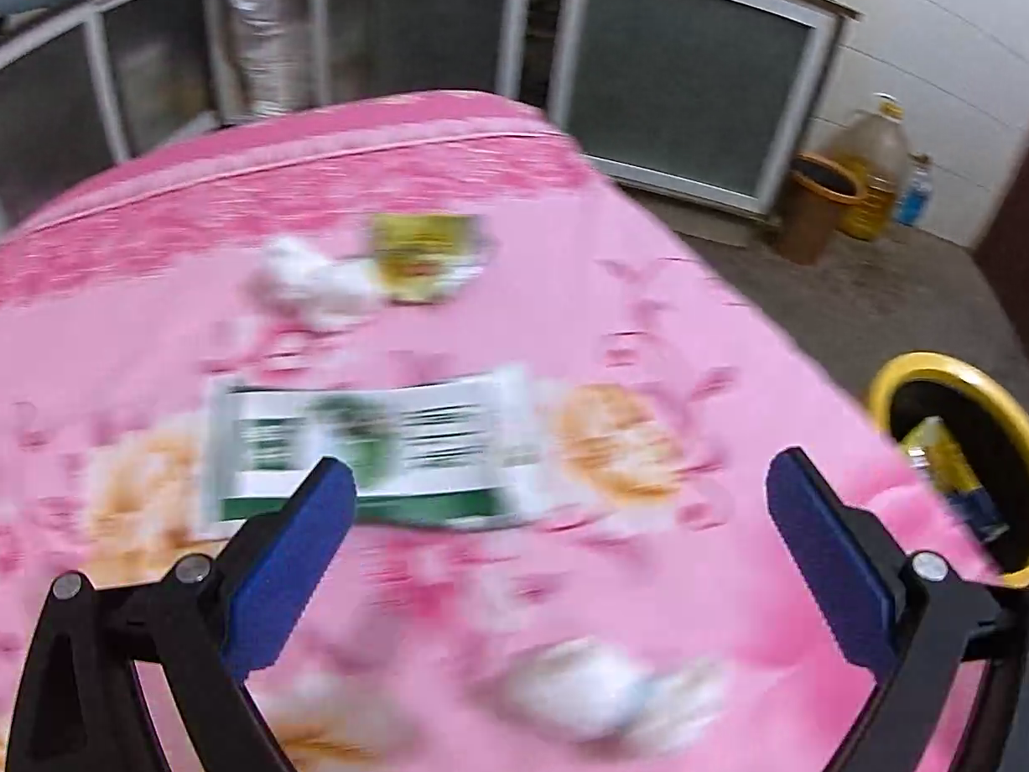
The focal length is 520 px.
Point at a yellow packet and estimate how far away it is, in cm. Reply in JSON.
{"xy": [428, 256], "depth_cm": 32.6}
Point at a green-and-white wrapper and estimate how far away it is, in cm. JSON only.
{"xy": [369, 450], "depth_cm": 22.6}
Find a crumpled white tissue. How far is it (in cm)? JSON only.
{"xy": [604, 685], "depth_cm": 15.0}
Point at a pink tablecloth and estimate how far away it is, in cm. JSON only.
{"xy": [142, 281], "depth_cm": 29.7}
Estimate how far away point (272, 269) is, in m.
0.282
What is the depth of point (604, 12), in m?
1.035
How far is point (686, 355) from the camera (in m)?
0.329
